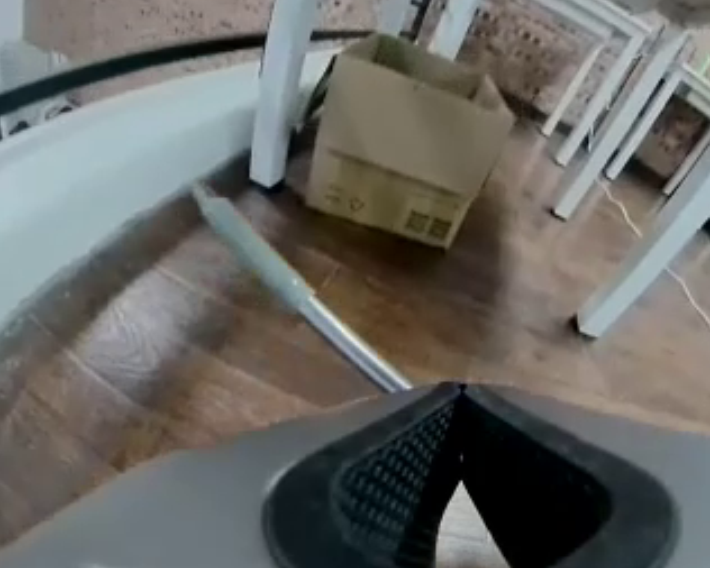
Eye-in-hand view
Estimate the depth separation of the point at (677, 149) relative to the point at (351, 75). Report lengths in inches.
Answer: The extra depth of the point at (677, 149) over the point at (351, 75) is 43.8 in.
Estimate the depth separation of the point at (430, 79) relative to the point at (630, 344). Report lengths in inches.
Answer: The extra depth of the point at (430, 79) over the point at (630, 344) is 7.3 in.
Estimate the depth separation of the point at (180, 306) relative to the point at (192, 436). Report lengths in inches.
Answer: The extra depth of the point at (180, 306) over the point at (192, 436) is 4.0 in.
